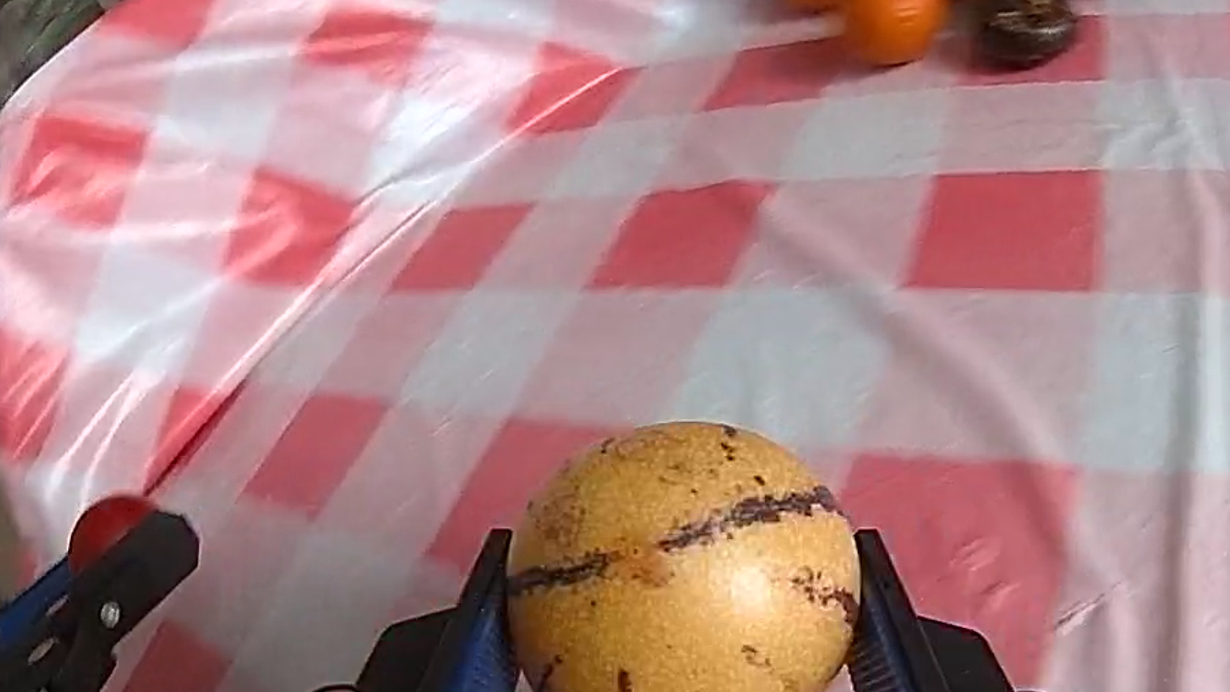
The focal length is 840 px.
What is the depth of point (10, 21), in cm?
113.9
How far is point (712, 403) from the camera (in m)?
0.231
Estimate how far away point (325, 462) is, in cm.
28.4
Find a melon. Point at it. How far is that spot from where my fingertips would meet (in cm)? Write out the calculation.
Where the fingertips would meet: pixel (690, 580), depth ≈ 12.9 cm
Melon: pixel (686, 595), depth ≈ 9.4 cm
Forward = object depth − fingertip depth = 9.4 − 12.9 = -3.5 cm
Right of the fingertips ≈ -0.1 cm
Down from the fingertips ≈ -0.8 cm
Straight-line distance = √(forward² + right² + down²) = √((-3.5)² + (-0.1)² + (-0.8)²) = 3.6 cm
